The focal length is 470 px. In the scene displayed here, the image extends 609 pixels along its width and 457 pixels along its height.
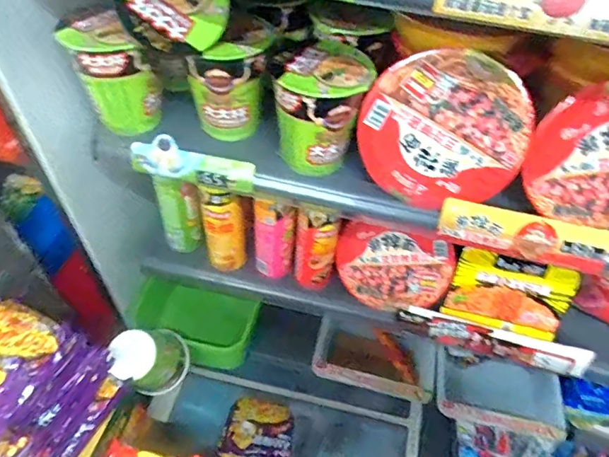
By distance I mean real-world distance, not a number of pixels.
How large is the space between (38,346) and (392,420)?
80.8 centimetres

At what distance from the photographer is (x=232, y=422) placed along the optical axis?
100.7 centimetres

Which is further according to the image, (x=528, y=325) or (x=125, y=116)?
(x=528, y=325)

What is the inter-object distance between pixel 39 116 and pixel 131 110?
6.79 inches

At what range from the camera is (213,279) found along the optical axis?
0.830 metres

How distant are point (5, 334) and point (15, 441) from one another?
0.128 m

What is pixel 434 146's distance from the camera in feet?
1.781

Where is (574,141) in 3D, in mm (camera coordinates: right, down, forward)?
(299, -97, 515)

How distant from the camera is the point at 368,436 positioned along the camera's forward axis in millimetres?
1086

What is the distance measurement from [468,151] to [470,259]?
0.788 ft

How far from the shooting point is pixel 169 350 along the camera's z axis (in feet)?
2.751

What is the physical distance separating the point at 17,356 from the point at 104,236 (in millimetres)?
266

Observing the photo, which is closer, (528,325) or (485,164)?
(485,164)

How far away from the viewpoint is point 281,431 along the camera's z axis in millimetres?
1021

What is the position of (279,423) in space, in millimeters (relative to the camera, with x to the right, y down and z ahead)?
(-57, 433, 1036)

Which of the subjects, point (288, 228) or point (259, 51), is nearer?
point (259, 51)

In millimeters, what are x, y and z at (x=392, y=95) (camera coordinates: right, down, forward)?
(100, -150, 527)

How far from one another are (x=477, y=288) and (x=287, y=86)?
45.3cm

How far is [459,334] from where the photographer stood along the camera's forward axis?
76.9cm

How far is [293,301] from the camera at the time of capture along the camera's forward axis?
81.9cm

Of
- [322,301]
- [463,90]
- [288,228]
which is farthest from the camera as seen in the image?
[322,301]

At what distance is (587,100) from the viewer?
19.38 inches

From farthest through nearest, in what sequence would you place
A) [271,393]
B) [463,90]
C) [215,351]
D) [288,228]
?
[271,393] > [215,351] > [288,228] > [463,90]
